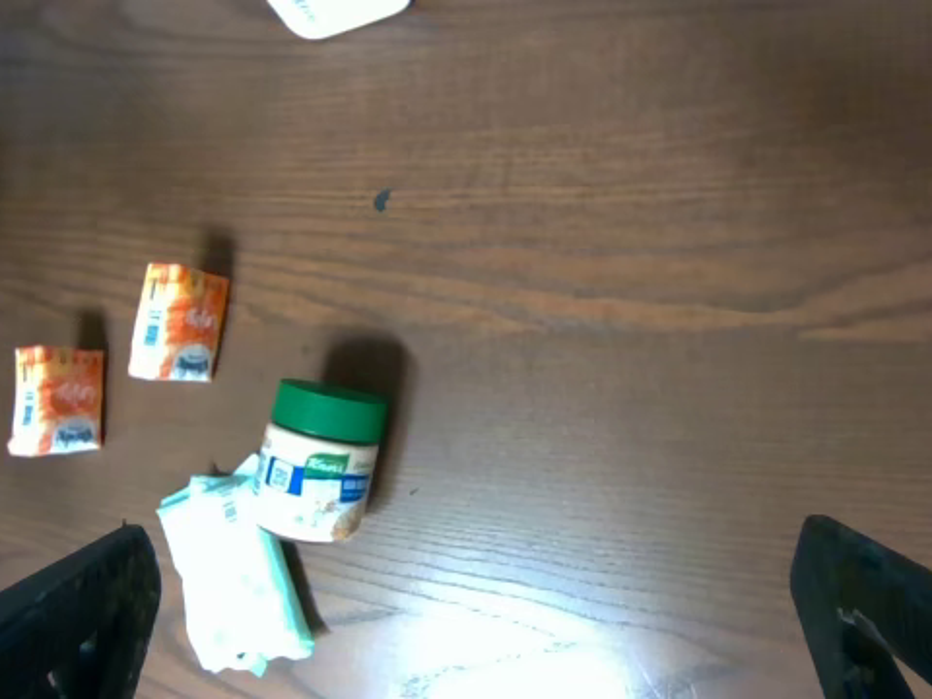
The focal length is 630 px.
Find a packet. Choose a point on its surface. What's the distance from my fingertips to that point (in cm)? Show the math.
Where the fingertips would meet: pixel (462, 578), depth: about 9.5 cm
Packet: pixel (57, 406), depth: about 43.2 cm
Forward = object depth - fingertip depth = 43.2 - 9.5 = 33.7 cm
Right of the fingertips: about -28.1 cm
Down from the fingertips: about 0.7 cm
Straight-line distance = sqrt(forward^2 + right^2 + down^2) = sqrt(33.7^2 + (-28.1)^2 + 0.7^2) = 43.9 cm
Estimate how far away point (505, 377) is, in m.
0.386
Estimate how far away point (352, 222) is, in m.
0.423
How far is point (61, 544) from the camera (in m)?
0.473
